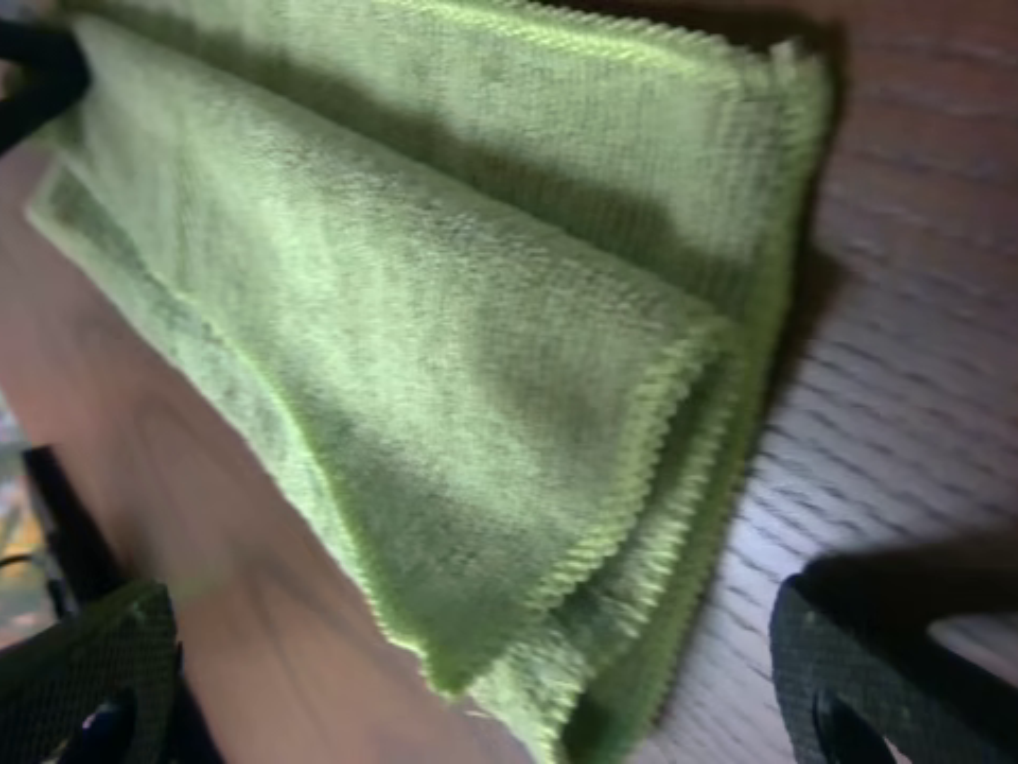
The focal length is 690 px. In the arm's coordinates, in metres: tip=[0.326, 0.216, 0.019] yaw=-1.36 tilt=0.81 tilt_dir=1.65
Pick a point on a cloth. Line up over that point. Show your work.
Cloth: pixel (427, 211)
Spot straight below the gripper: (566, 568)
Error right in the image: about -0.033 m
Error up in the image: about 0.053 m
Image right, in the arm's axes = (cos(yaw), sin(yaw)) = (cos(-1.36), sin(-1.36)) = (0.209, -0.978)
Image up, in the arm's axes = (-sin(yaw), cos(yaw)) = (0.978, 0.209)
Move = error right * image right + error up * image up = -0.033 * (0.209, -0.978) + 0.053 * (0.978, 0.209) = (0.045, 0.043) m
Target = tip + move = (0.326, 0.216) + (0.045, 0.043) = (0.371, 0.259) m
Distance to move = sqrt(0.045^2 + 0.043^2) = 0.062 m
Already lined up (within 0.02 m)? 0.062 >= 0.02, so no
